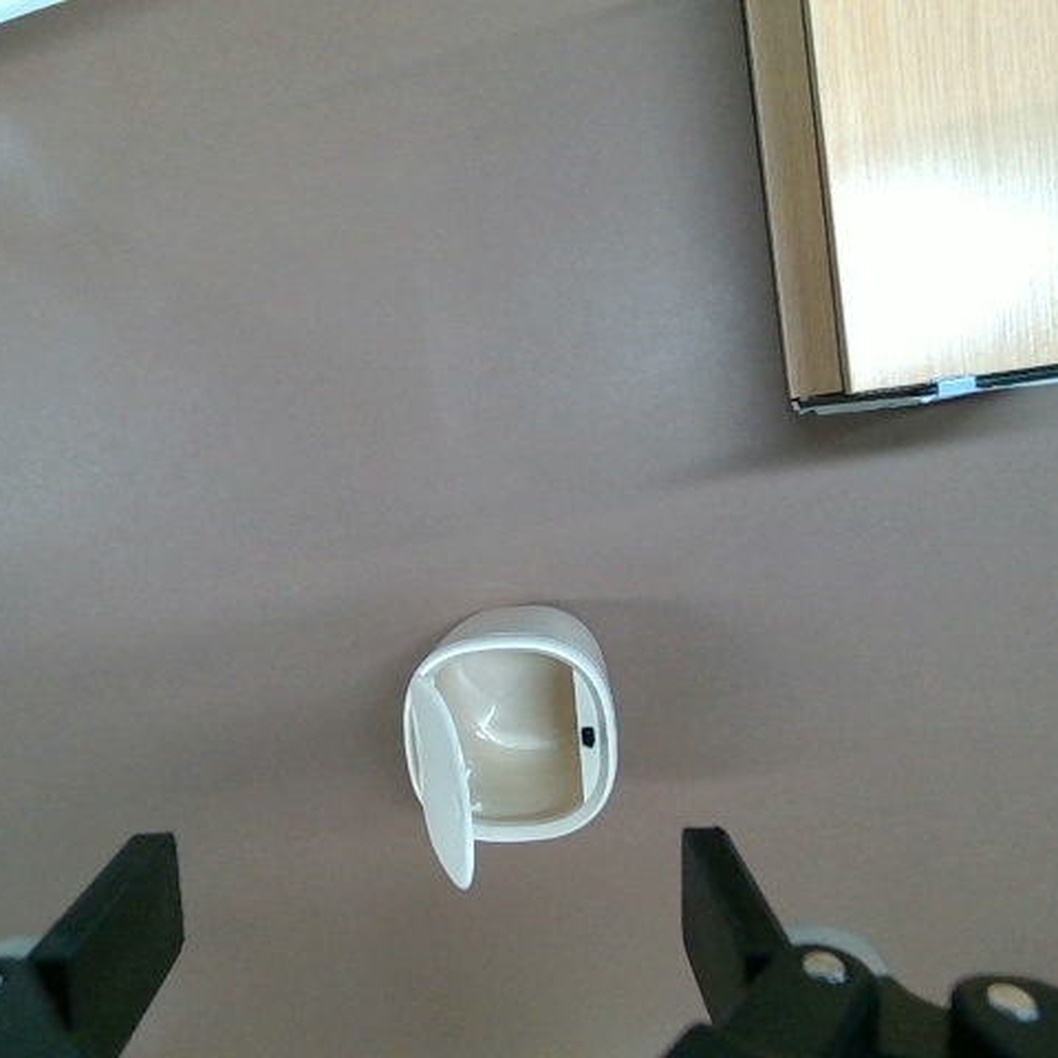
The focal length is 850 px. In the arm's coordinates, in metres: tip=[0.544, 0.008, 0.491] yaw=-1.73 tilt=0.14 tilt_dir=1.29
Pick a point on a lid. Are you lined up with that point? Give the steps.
Lid: pixel (435, 737)
Where the gripper would land: (577, 526)
Gap right in the image ≈ -0.083 m
Gap up in the image ≈ -0.118 m
Image right, in the arm's axes = (cos(yaw), sin(yaw)) = (cos(-1.73), sin(-1.73)) = (-0.159, -0.987)
Image up, in the arm's axes = (-sin(yaw), cos(yaw)) = (0.987, -0.159)
Move = gap right · image right + gap up · image up = -0.083 · (-0.159, -0.987) + (-0.118) · (0.987, -0.159) = (-0.103, 0.101) m
New position = tip + move = (0.544, 0.008) + (-0.103, 0.101) = (0.441, 0.109) m
Distance to move = √((-0.103)² + 0.101²) = 0.144 m
Lined up (within 0.02 m)? 0.144 ≥ 0.02, so no
